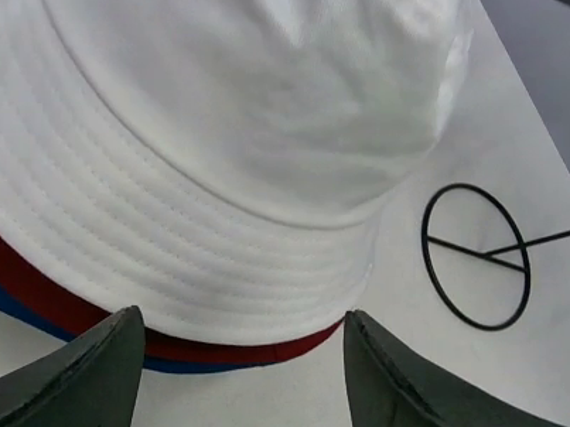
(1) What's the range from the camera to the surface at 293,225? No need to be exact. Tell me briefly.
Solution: The z-distance from the camera to the surface at 293,225 is 21 cm.
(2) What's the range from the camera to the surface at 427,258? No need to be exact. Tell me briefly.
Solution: The z-distance from the camera to the surface at 427,258 is 49 cm.
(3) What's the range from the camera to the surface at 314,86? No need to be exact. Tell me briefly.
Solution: The z-distance from the camera to the surface at 314,86 is 17 cm.
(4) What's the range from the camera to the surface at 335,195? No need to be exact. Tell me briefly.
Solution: The z-distance from the camera to the surface at 335,195 is 21 cm.
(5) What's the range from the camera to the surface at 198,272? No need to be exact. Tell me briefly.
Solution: The z-distance from the camera to the surface at 198,272 is 20 cm.
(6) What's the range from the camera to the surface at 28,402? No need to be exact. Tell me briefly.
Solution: The z-distance from the camera to the surface at 28,402 is 8 cm.
